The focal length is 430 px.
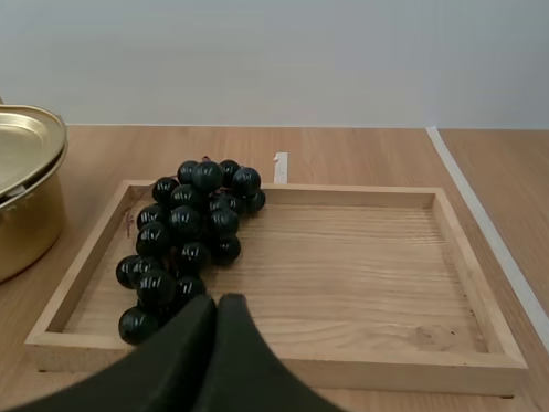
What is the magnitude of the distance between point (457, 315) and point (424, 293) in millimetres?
23

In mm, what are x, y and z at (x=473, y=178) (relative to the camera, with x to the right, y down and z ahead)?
(182, -25, 392)

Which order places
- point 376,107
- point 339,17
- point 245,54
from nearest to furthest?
point 339,17 < point 245,54 < point 376,107

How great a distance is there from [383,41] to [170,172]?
24.5 centimetres

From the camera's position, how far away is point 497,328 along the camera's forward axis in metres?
0.233

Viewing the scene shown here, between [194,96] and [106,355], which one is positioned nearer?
[106,355]

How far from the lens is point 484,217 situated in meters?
0.348

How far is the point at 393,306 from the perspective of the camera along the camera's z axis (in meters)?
0.266

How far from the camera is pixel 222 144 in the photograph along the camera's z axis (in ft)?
1.477

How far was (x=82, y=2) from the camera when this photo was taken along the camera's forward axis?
407 mm

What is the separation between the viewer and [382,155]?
427 mm

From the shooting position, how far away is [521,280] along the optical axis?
293mm

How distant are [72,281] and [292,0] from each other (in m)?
0.310

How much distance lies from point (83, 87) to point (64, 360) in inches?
12.88

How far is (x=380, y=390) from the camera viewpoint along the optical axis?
0.755ft

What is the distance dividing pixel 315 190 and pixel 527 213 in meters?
0.176

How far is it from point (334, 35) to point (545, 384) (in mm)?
334

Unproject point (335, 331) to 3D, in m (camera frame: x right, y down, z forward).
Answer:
(0.035, 0.073, 0.251)

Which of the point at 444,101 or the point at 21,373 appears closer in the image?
the point at 21,373

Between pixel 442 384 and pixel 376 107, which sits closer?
pixel 442 384

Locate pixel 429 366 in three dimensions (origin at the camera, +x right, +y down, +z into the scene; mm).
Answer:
(78, 81, 217)

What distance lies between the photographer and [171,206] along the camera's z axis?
280 mm

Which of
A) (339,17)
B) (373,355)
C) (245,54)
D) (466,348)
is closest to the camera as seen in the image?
(373,355)
